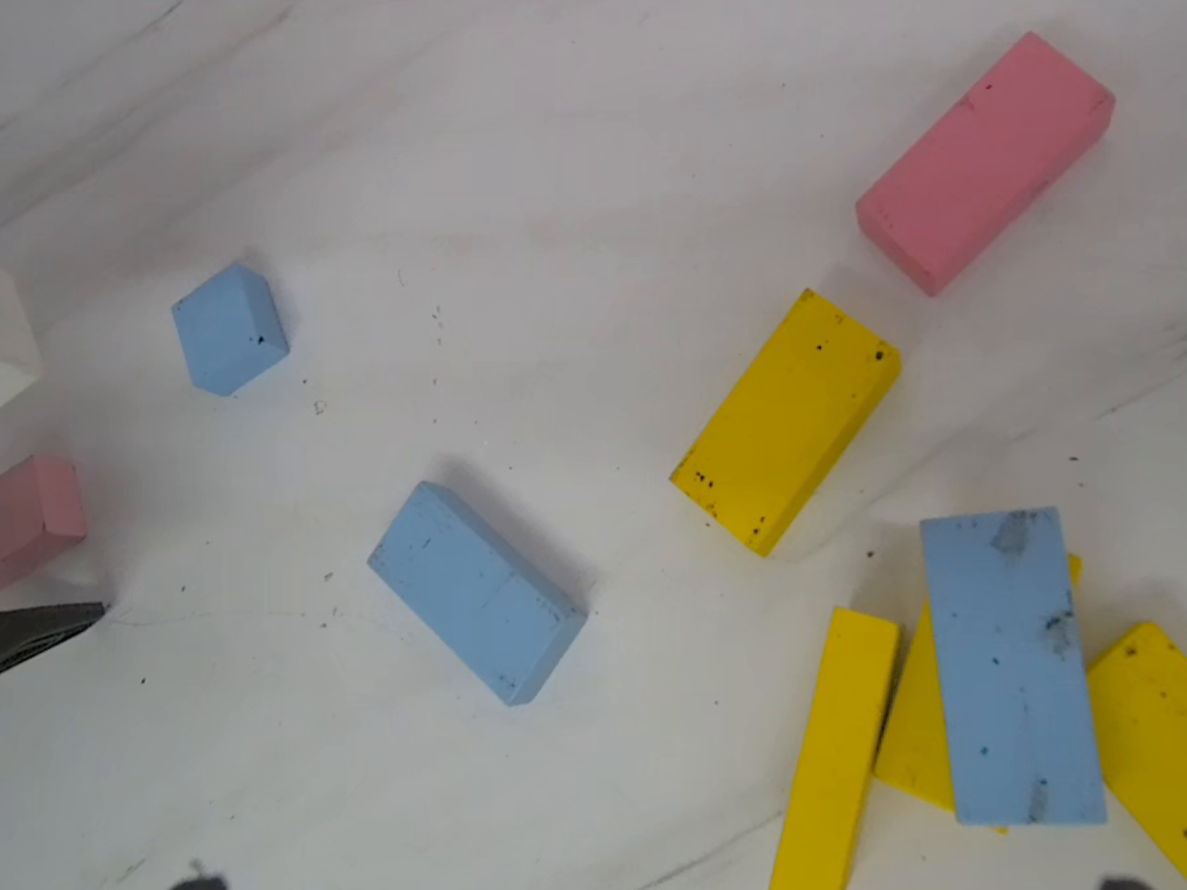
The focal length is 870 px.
Should someone behind the camera, looking the same way, grab the dusky pink block @ (1023,125) with their left or right hand if they want to reach across their body? left
A horizontal line sweeps down the photo from the top edge. Which of the blue block @ (997,564) or the dusky pink block @ (1023,125) does it touch first? the dusky pink block
